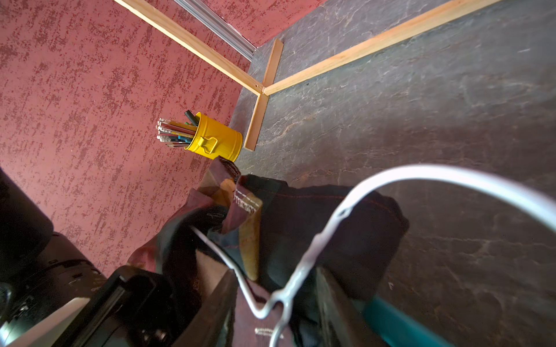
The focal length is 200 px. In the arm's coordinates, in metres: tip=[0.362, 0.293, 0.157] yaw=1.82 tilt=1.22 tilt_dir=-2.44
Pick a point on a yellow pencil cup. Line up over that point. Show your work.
Yellow pencil cup: at (217, 140)
Where the gripper would land: (285, 281)
Offset right in the picture ≈ -0.281 m
Offset up in the picture ≈ 0.285 m
Picture right, in the arm's axes = (cos(yaw), sin(yaw)) = (cos(1.82), sin(1.82)) = (-0.247, 0.969)
Picture up, in the arm's axes = (-sin(yaw), cos(yaw)) = (-0.969, -0.247)
Move = offset right × picture right + offset up × picture up = -0.281 × (-0.247, 0.969) + 0.285 × (-0.969, -0.247) = (-0.207, -0.343) m
New position = tip + move = (0.362, 0.293) + (-0.207, -0.343) = (0.155, -0.050) m
Distance to move = √((-0.207)² + (-0.343)²) = 0.401 m
Already lined up (within 0.02 m)? 0.401 ≥ 0.02, so no
